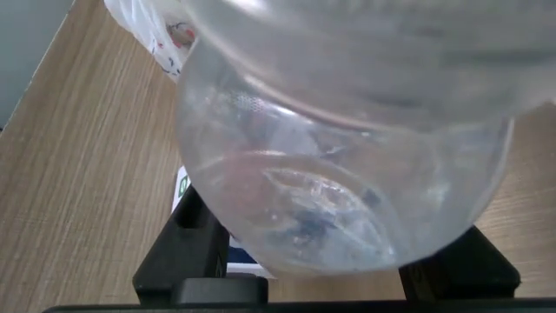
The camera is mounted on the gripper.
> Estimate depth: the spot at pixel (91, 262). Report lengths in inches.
Approximately 8.3 inches.
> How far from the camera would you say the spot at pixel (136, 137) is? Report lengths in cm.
Approximately 26.9 centimeters.
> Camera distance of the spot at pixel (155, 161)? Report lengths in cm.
Approximately 27.0 centimeters.
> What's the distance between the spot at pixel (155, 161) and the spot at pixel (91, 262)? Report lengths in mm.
Approximately 98 millimeters.
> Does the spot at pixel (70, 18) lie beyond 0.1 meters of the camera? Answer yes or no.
Yes.
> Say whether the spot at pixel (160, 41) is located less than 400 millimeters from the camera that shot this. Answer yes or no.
Yes.
